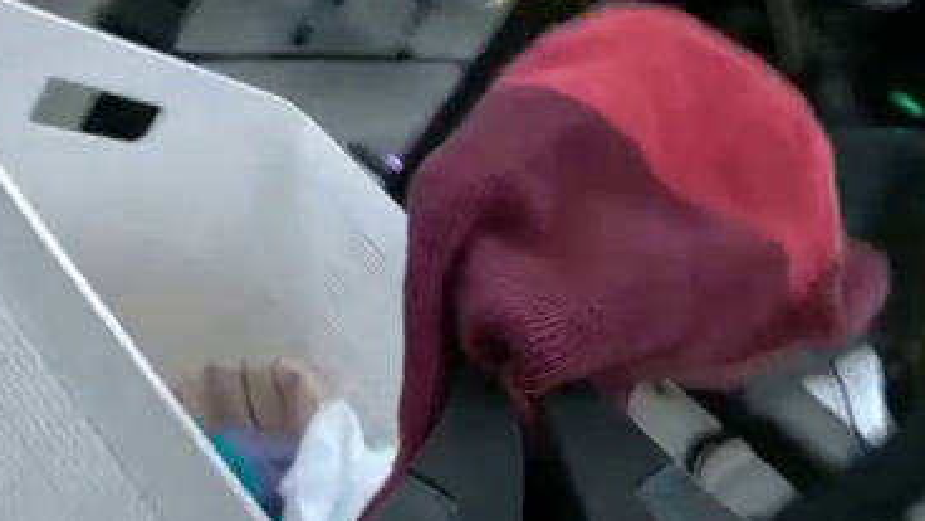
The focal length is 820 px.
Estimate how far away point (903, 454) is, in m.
0.51
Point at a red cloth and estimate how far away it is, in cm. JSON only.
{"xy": [637, 255], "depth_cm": 11.0}
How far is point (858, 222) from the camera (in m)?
0.20
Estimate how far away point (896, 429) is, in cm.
51.7
